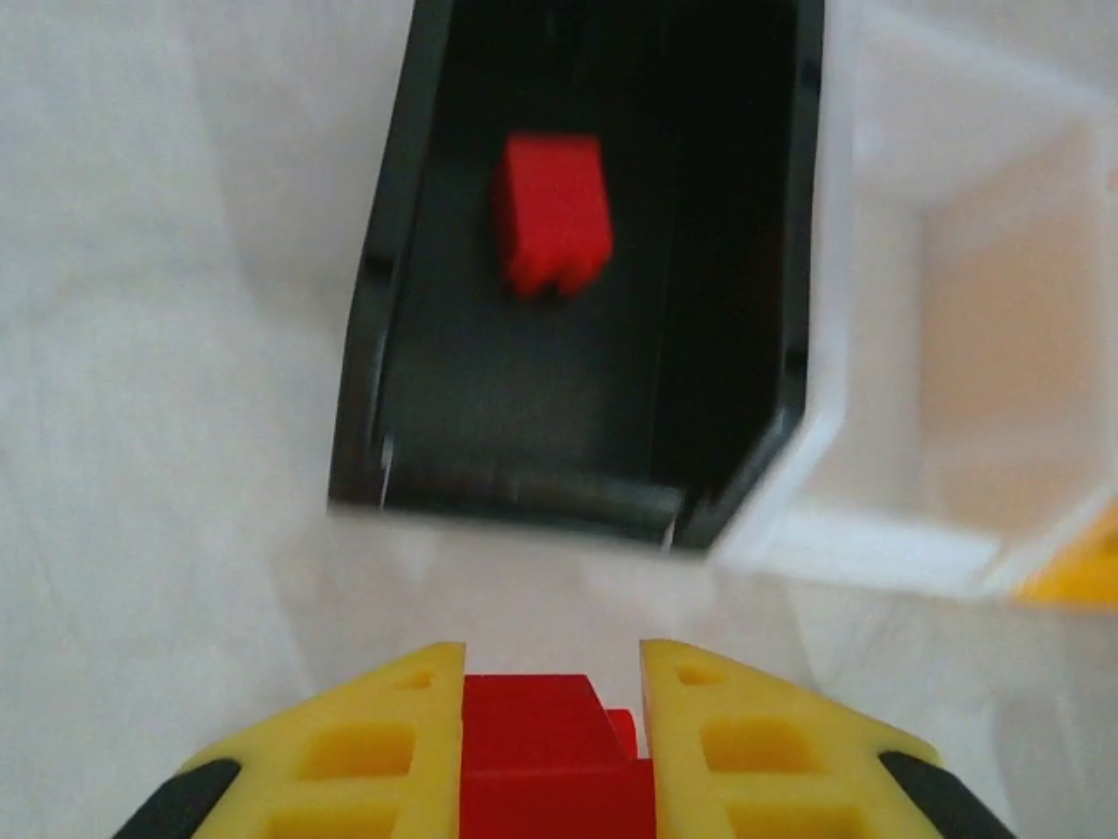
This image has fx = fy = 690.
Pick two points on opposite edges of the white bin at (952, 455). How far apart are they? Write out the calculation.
Physical span ≈ 18.4 cm
Edge pixels: (903, 585), (1014, 57)
Span in the image = √((1014 − 903)² + (585 − 57)²) = 540 px
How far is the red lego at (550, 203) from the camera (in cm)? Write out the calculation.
Physical span ≈ 5.2 cm
Edge pixels: (543, 135), (561, 292)
Span in the image = √((561 − 543)² + (292 − 135)²) = 158 px
Distance from the camera = focal length × physical span ÷ span in the image = 690 × 5.2 ÷ 158 = 22.7 cm
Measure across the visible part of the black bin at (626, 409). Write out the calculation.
Physical span ≈ 11.8 cm
Edge pixels: (369, 228), (807, 279)
Span in the image = √((807 − 369)² + (279 − 228)²) = 441 px
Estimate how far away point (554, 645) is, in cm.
23.6
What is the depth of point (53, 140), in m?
0.218
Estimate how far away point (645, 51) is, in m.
0.234
